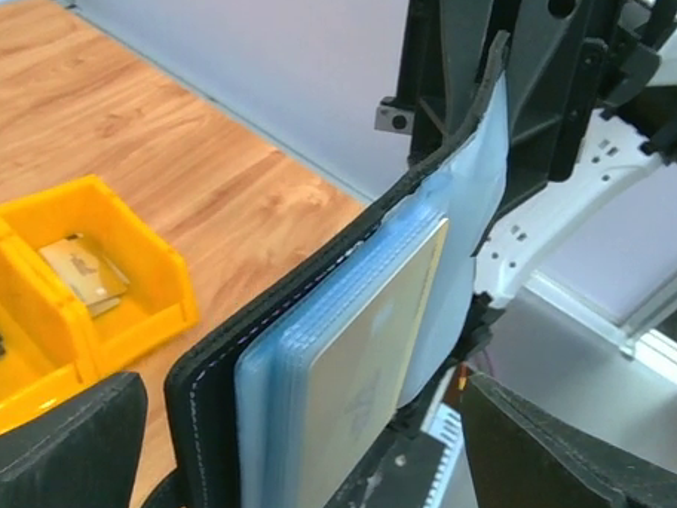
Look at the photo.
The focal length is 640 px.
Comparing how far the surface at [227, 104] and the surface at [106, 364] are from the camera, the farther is the surface at [227, 104].
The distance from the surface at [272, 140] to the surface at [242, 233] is 30.1 cm.
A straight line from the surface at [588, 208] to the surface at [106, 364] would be 45.4 cm long.
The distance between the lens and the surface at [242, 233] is 78.0 cm.
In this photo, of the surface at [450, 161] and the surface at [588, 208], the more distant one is the surface at [588, 208].
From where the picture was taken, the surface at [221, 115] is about 93.3 cm away.
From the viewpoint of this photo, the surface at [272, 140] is 103.6 cm away.
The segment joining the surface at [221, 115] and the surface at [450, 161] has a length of 81.9 cm.
